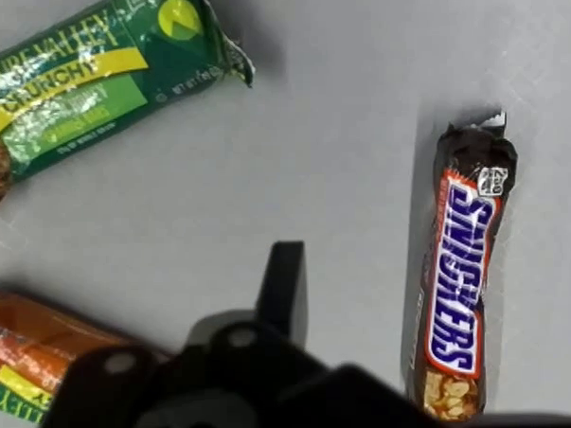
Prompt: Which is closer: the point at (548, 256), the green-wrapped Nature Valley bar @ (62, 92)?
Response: green-wrapped Nature Valley bar @ (62, 92)

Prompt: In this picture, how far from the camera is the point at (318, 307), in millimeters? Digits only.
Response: 296

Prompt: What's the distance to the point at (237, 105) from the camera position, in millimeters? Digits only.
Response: 269

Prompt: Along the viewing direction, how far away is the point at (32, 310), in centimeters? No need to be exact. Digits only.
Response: 29

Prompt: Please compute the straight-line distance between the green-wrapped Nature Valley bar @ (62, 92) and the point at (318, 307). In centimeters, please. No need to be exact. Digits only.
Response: 13

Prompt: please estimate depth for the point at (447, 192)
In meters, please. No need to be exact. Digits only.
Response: 0.25

